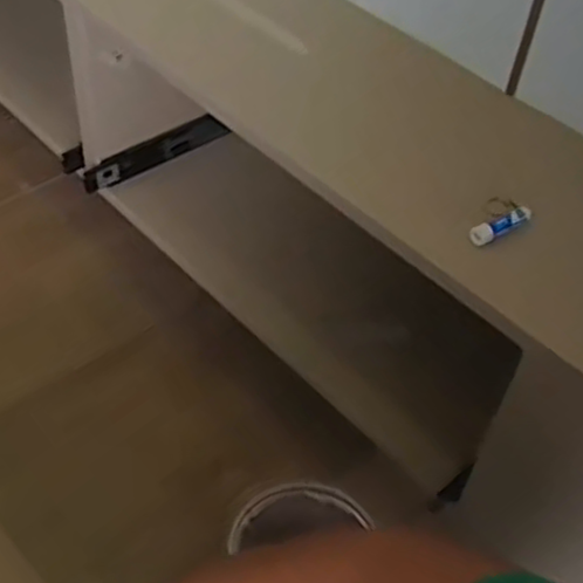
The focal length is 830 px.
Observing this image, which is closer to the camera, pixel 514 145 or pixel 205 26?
pixel 514 145

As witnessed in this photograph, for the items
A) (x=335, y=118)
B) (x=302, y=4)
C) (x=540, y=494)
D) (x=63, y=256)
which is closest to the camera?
(x=540, y=494)

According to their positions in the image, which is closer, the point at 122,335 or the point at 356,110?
the point at 356,110

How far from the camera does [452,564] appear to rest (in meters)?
0.468

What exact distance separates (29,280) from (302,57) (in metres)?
0.657

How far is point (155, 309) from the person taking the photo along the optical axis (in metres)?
1.289

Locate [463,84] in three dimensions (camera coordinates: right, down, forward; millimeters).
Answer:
(199, -240, 974)

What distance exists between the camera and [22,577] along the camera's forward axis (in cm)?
81.9

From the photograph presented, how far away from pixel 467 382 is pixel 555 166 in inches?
11.59

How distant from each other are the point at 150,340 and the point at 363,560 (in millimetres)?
834

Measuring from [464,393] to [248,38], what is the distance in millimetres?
520

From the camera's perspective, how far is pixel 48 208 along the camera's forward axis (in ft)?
4.900

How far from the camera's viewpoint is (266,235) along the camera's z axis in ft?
3.574

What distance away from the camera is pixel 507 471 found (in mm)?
851

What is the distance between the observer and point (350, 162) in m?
0.966

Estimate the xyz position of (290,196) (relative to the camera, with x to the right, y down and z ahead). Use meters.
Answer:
(-0.001, -0.123, 1.073)

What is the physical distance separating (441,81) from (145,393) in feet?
2.009

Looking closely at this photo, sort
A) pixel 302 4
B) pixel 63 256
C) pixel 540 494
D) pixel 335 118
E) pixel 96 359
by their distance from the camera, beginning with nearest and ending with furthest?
pixel 540 494 < pixel 335 118 < pixel 302 4 < pixel 96 359 < pixel 63 256

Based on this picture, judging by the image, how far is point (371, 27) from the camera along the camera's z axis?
1037 millimetres

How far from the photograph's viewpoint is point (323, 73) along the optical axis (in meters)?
0.999

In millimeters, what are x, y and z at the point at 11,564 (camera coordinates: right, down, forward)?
(-283, 276, 818)

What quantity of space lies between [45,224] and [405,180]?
77.6cm

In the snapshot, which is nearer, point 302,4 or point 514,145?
point 514,145
